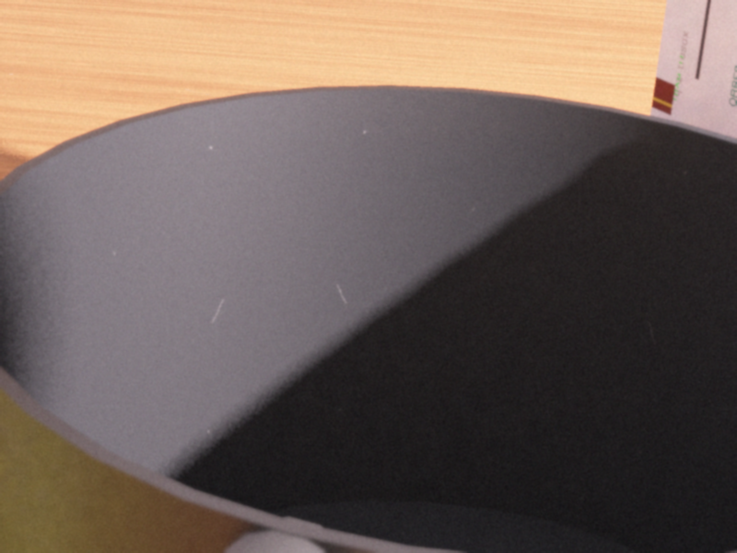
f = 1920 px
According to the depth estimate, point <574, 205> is 17.9 inches from the camera.
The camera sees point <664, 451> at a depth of 18.4 inches.
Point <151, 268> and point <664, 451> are 5.2 inches apart.
